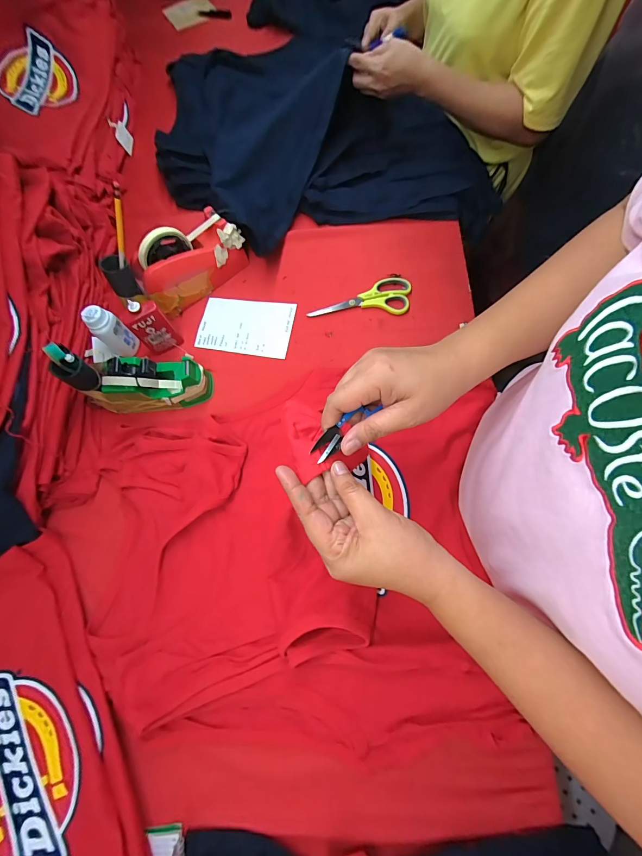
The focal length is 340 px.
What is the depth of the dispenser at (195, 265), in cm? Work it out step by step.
Edge pixels: (144, 291), (238, 229)
Real size parallel to the image plane ≈ 19.5 cm
Size in pixels = √((238 - 144)² + (291 - 229)²) = 113 px
Distance = focal length · real size / size in pixels = 340 · 19.5 / 113 = 58.7 cm
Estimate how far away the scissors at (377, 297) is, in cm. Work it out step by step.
Edge pixels: (309, 312), (408, 310)
Real size parallel to the image plane ≈ 17.9 cm
Size in pixels = √((408 - 309)² + (312 - 310)²) = 99 px
Distance = focal length · real size / size in pixels = 340 · 17.9 / 99 = 61.5 cm
